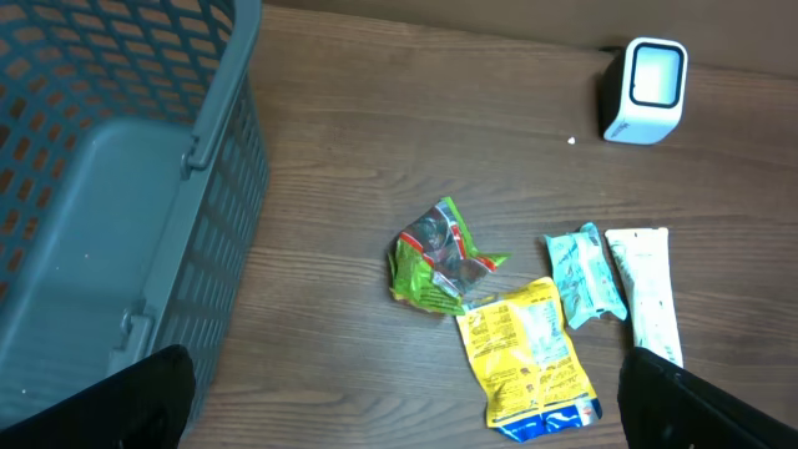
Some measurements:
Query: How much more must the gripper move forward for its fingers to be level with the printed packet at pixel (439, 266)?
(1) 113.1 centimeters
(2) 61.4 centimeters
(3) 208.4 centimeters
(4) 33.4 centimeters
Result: 4
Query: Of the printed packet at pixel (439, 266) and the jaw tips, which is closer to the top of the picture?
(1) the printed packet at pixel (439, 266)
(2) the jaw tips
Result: 1
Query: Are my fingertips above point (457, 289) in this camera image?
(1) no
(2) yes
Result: 1
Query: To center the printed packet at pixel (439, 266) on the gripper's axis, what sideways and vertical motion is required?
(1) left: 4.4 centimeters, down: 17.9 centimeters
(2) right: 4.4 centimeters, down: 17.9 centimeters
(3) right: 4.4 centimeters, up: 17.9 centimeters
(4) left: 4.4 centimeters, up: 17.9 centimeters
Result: 2
